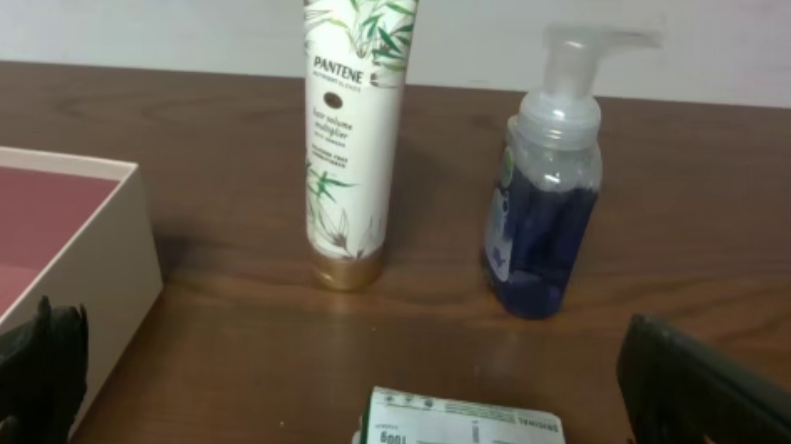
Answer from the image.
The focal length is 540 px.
(1) Would a rule saying the gripper must be to the right of the white cap located at (x=561, y=109), in the camera's view, be satisfied?
Solution: no
(2) From the camera's angle, does the green packet located at (x=419, y=426) head right if it's pushed at the white cap located at (x=561, y=109)?
Solution: yes
(3) Panning a tight window horizontally from the bottle located at (x=546, y=191) toward the green packet located at (x=419, y=426): is that a pan to the left or right?
Solution: left
(4) If a level laser beam moves downward across the image from its top, which of the green packet located at (x=419, y=426) or the white cap located at (x=561, y=109) does it cross first?
Solution: the white cap
(5) If the screen darkens row by row starting at the top, which of the green packet located at (x=419, y=426) or the white cap located at (x=561, y=109) goes dark first?
Solution: the white cap
